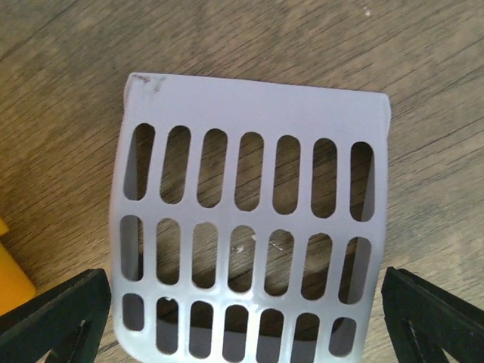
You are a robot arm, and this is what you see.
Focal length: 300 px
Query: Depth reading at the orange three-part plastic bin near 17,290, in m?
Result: Approximately 0.112 m.
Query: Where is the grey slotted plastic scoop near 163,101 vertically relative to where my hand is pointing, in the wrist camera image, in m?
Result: 0.055 m up.
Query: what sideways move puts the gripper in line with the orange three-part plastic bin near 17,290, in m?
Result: 0.087 m left.
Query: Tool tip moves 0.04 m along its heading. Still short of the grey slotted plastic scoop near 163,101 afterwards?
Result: No.
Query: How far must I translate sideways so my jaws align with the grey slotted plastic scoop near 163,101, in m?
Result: 0.026 m left.
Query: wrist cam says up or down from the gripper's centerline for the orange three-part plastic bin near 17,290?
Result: Down.
